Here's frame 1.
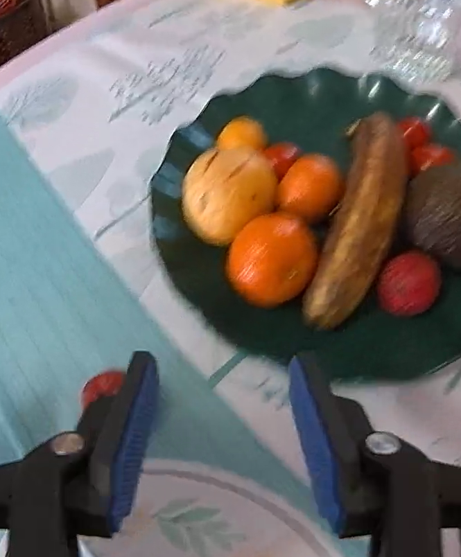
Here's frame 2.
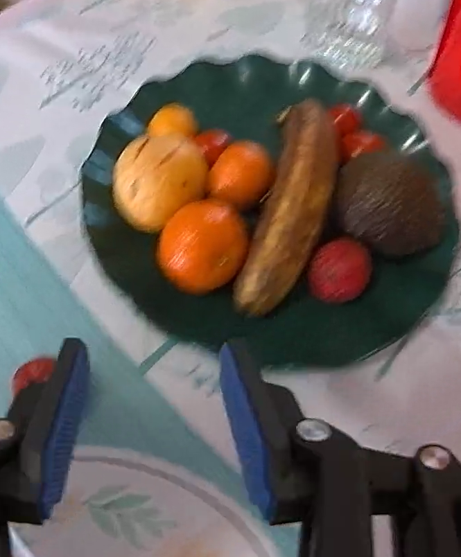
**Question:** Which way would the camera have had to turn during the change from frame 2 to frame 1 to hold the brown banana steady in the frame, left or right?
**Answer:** right

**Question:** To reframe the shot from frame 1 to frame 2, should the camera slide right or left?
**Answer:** right

